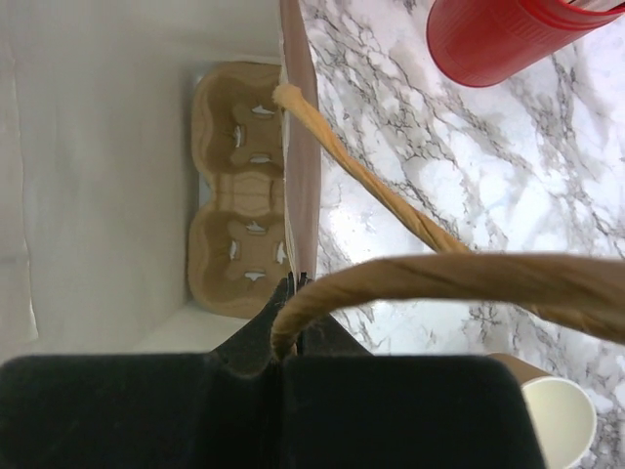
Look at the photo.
camera distance: the tan moulded pulp cup carrier at (239, 186) less than the point at (92, 111)? Reply YES or NO.

NO.

Can you tell how far the point at (507, 186) is from the camera?

The point at (507, 186) sits about 0.395 m away.

Could you work out the distance between the point at (220, 237) and the tan moulded pulp cup carrier at (239, 186)?

It comes to 0.048 m.

Which has more distance from the camera: the point at (552, 354) or the point at (220, 237)?

The point at (552, 354), I'd say.

Is the camera closer to the point at (212, 215) than to the point at (609, 156)? Reply YES or NO.

YES.

